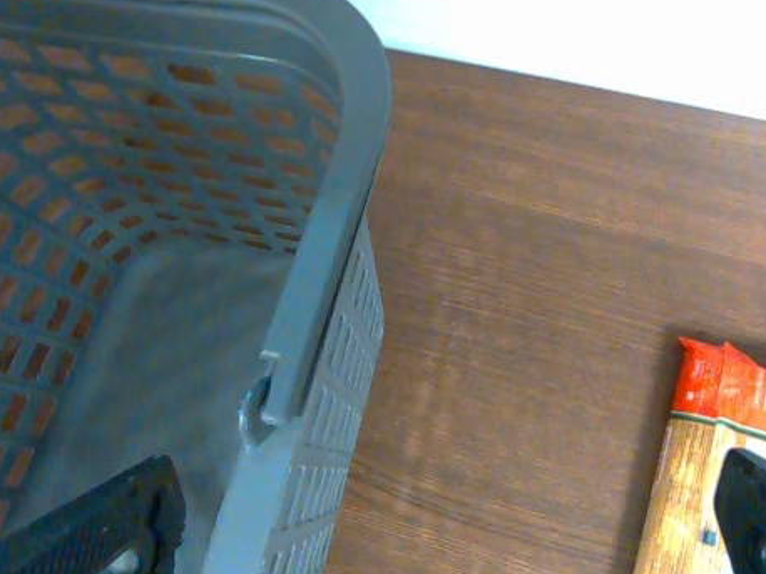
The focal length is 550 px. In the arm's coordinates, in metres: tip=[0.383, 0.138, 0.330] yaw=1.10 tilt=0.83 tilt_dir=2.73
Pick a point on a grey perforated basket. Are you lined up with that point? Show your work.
Grey perforated basket: at (153, 123)
Spot straight below the gripper: (481, 499)
Error right in the image ≈ -0.184 m
Error up in the image ≈ 0.200 m
Image right, in the arm's axes = (cos(yaw), sin(yaw)) = (cos(1.10), sin(1.10)) = (0.454, 0.891)
Image up, in the arm's axes = (-sin(yaw), cos(yaw)) = (-0.891, 0.454)
Move = error right * image right + error up * image up = -0.184 * (0.454, 0.891) + 0.200 * (-0.891, 0.454) = (-0.262, -0.073) m
Goal = tip + move = (0.383, 0.138) + (-0.262, -0.073) = (0.121, 0.065) m
Length of the move = sqrt((-0.262)^2 + (-0.073)^2) = 0.272 m
Lined up (within 0.02 m)? 0.272 >= 0.02, so no
